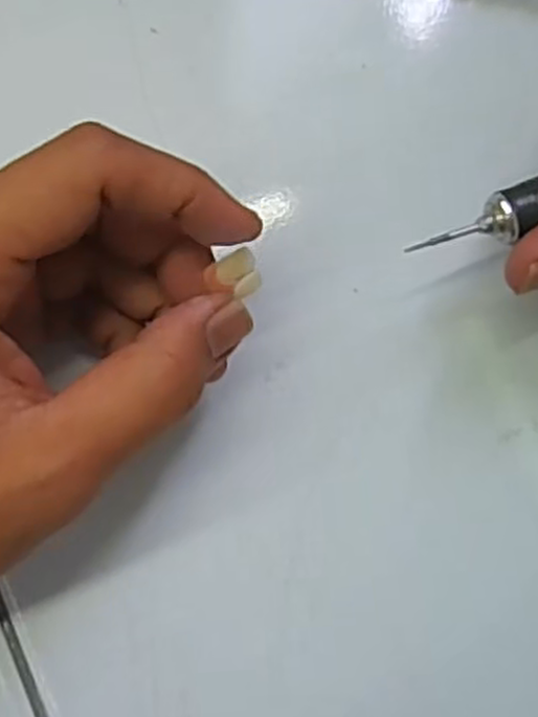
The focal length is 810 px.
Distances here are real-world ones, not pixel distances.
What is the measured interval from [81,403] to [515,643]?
15.2 centimetres

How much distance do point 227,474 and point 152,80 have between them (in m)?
0.132

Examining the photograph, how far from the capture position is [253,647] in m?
0.251

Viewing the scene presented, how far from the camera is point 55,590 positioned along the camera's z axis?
245 millimetres

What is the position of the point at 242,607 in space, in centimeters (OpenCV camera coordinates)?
(-0.9, 7.3, 25.2)

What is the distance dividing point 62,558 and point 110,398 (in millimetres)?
75

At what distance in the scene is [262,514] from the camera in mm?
255

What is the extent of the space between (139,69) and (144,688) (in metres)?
0.194

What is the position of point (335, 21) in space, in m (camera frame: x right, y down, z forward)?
(0.023, -0.116, 0.266)

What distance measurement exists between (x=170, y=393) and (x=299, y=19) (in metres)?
0.145

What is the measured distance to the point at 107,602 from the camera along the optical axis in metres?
0.248

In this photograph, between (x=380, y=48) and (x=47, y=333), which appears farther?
(x=380, y=48)

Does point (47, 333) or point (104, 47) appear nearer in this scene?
point (47, 333)

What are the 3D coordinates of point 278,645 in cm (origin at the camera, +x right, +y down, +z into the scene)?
(0.2, 8.3, 25.1)

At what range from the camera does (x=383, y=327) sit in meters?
0.260

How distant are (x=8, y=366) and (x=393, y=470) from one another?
0.405 feet

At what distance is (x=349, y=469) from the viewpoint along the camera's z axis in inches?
10.10

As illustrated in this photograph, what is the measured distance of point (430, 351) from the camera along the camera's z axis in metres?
0.259

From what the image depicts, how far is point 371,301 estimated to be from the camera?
0.260 m

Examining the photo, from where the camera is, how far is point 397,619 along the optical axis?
25.3 centimetres
